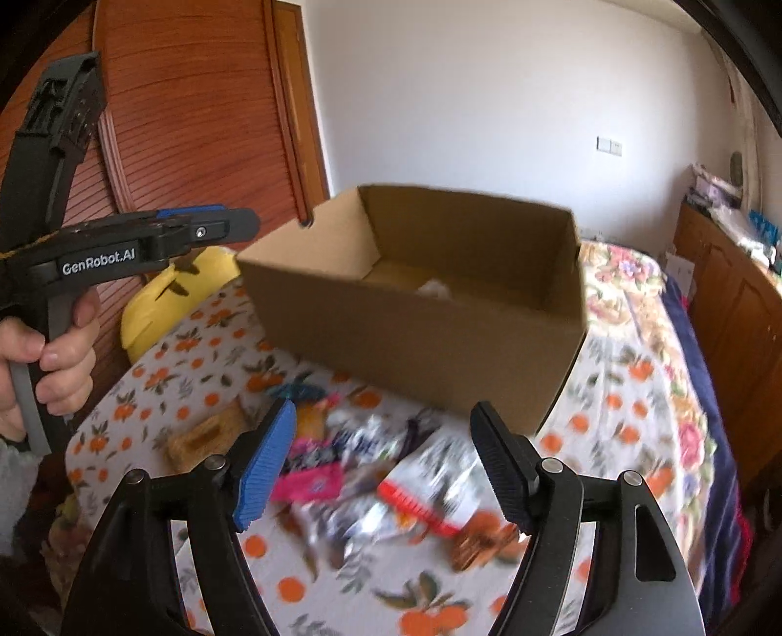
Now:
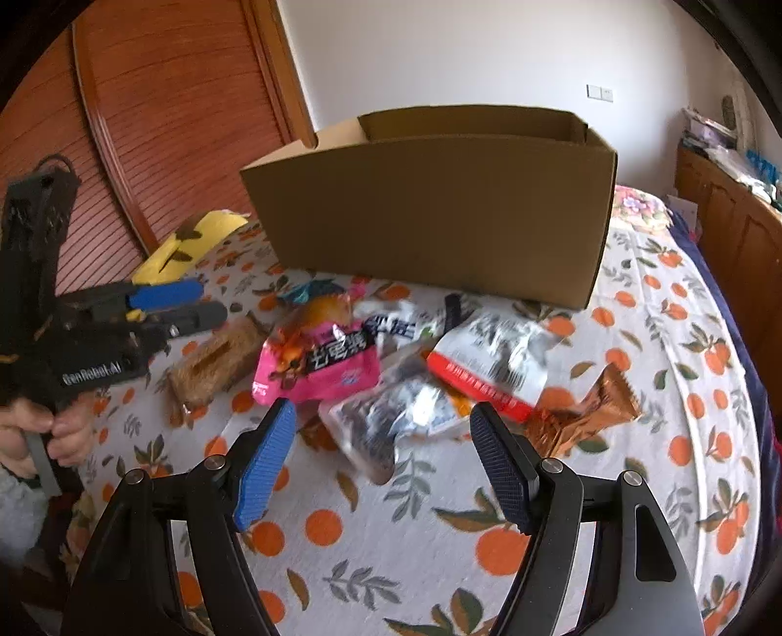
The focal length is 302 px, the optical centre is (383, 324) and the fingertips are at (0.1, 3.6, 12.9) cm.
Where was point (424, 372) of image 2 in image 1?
[376, 492]
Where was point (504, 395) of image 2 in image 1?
[437, 519]
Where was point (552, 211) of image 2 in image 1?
[513, 368]
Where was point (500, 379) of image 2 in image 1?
[436, 506]
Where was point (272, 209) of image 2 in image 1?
[265, 300]
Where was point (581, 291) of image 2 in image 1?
[532, 424]
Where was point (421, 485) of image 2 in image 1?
[365, 571]
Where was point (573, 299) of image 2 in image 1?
[524, 428]
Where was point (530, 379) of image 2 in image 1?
[463, 505]
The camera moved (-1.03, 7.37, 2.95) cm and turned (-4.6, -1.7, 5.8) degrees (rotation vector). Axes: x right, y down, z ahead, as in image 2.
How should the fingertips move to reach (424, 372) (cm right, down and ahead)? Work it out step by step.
Same point in image 1: (376, 492)
Lens distortion: too large to triangulate
Depth ≈ 16.6 cm
Right of the camera = (x - centre x) · depth / focal length = (424 - 383) · 16.6 / 302 = 2.3 cm
Down from the camera = (y - centre y) · depth / focal length = (372 - 324) · 16.6 / 302 = 2.6 cm
From the fingertips = (right, down, depth) - fingertips = (2.3, 2.6, 16.6) - (0.1, 3.6, 12.9) = (2.2, -1.0, 3.7) cm
Would closing now pinch that exact spot? no
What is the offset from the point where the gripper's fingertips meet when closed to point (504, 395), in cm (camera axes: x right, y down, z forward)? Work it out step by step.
Same point in image 1: (437, 519)
Lens distortion: too large to triangulate
Depth ≈ 15.0 cm
Right of the camera ≈ 6.5 cm
Down from the camera ≈ 3.8 cm
From the fingertips = (right, down, depth) - fingertips = (6.5, 3.8, 15.0) - (0.1, 3.6, 12.9) = (6.4, 0.2, 2.1) cm
Would closing now pinch that exact spot? no
